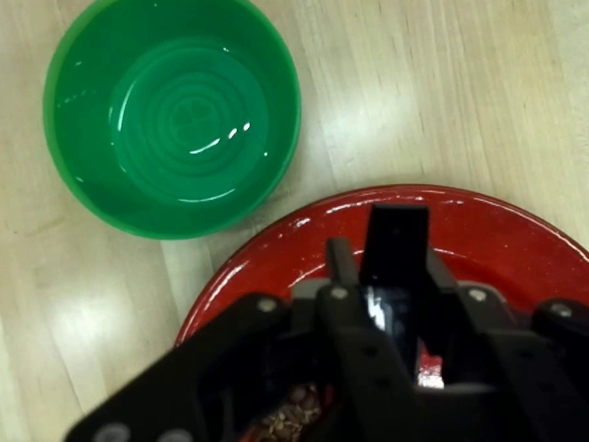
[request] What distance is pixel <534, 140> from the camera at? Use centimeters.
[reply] 27.0 cm
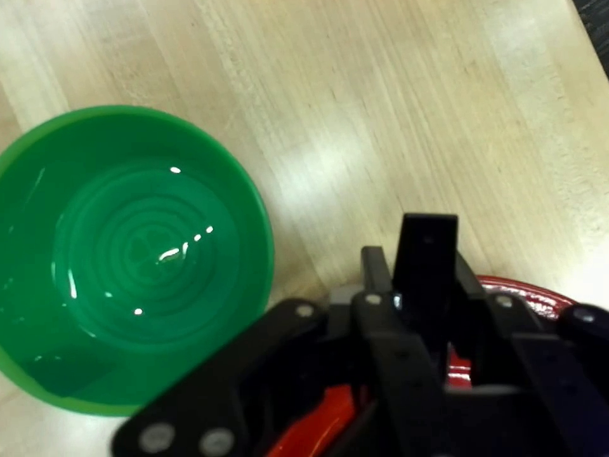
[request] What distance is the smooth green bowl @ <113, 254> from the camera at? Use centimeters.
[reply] 23.1 cm
